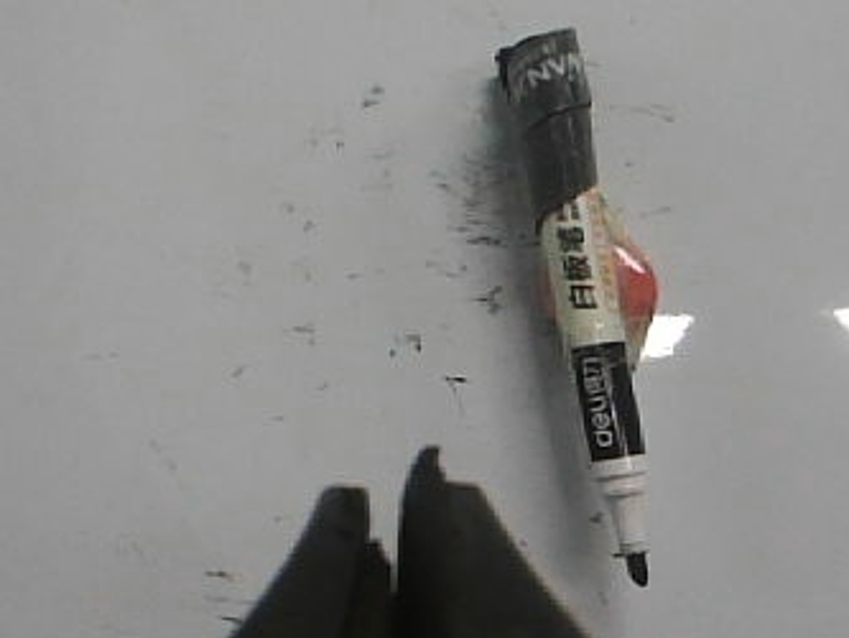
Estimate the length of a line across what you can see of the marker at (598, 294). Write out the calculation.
Real size ~ 11.3 cm
Opposite edges: (540, 37), (644, 492)
Size in pixels = sqrt((644 - 540)**2 + (492 - 37)**2) = 467 px
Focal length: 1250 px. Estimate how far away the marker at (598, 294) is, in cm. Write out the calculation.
Distance = focal length * real size / size in pixels = 1250 * 11.3 / 467 = 30.2 cm
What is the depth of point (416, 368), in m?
0.330
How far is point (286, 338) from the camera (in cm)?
33.4
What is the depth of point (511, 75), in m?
0.316
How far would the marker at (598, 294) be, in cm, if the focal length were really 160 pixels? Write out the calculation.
Distance = focal length * real size / size in pixels = 160 * 11.3 / 467 = 3.9 cm
